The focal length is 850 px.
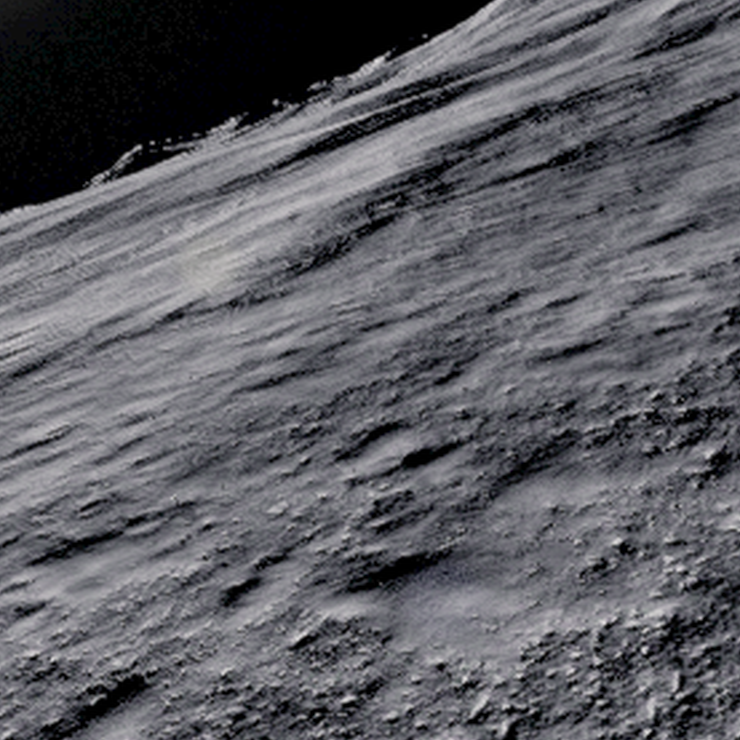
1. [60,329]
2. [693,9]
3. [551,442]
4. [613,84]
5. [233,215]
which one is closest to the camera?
[551,442]

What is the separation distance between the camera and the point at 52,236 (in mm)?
54042

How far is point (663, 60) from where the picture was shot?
100 feet

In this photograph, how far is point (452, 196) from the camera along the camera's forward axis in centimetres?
2059

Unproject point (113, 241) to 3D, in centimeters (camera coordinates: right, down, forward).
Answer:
(-1242, -612, 4063)

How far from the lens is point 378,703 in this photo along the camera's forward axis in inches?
208

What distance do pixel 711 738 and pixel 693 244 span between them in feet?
29.4

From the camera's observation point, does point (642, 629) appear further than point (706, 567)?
No

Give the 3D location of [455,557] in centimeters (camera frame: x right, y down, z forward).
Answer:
(64, 145, 658)

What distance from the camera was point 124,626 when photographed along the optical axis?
706 cm

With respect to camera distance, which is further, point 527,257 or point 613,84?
point 613,84

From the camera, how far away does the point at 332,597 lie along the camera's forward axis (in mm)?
6530

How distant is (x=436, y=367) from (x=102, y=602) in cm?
495

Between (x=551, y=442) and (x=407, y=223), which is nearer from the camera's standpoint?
(x=551, y=442)

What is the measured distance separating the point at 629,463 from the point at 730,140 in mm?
11990

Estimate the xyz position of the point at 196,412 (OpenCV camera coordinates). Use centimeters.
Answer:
(-248, 62, 1191)

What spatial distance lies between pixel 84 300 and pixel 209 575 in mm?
20906

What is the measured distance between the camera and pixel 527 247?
14.8 metres

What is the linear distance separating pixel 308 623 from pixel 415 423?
11.0 ft

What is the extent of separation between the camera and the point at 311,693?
18.2ft

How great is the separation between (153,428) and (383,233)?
9.07m

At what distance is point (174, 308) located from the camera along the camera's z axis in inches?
774

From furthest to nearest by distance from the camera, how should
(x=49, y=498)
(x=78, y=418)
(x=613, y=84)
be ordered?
1. (x=613, y=84)
2. (x=78, y=418)
3. (x=49, y=498)
